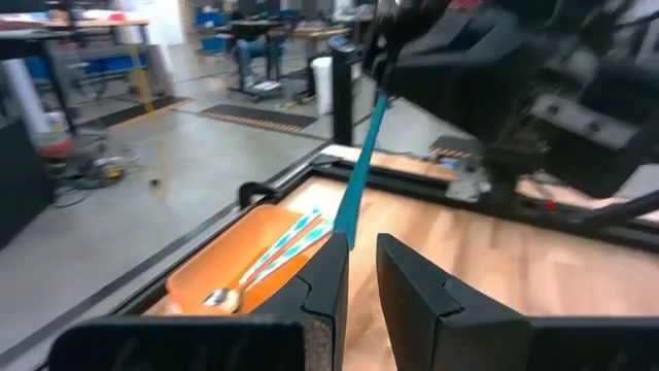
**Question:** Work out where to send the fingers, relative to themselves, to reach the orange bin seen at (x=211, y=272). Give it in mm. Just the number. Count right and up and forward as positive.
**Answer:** [-155, -173, 240]

